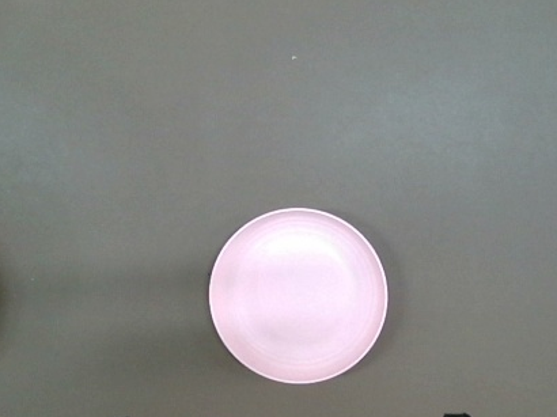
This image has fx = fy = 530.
The pale pink plate measures 197mm across.
Looking through the camera, the pale pink plate is about 595mm away.
